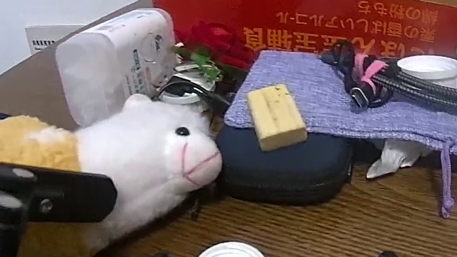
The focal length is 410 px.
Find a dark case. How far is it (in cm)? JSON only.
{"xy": [309, 171], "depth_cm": 18.5}
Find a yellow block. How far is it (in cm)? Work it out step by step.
Location: (279, 124)
Edge pixels: (253, 123), (298, 110)
Size in pixels = √((298 − 253)² + (123 − 110)²) = 47 px
Real size ≈ 2.2 cm
Distance = focal length × real size / size in pixels = 410 × 2.2 / 47 = 19.2 cm
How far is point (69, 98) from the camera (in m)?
0.250
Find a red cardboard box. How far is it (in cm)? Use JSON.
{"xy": [397, 7], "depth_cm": 26.9}
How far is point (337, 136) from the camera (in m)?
0.200
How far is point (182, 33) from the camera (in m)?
0.337
